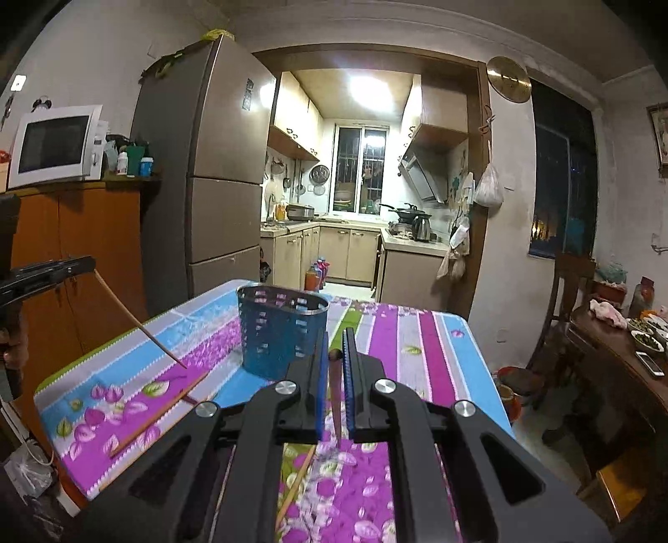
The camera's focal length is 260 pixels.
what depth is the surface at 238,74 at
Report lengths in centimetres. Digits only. 85.1
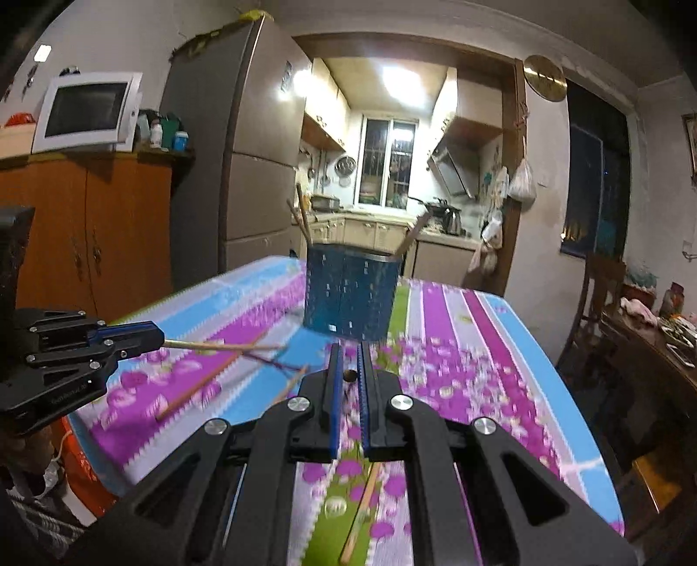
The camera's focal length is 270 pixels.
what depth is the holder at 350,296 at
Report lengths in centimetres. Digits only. 40.4
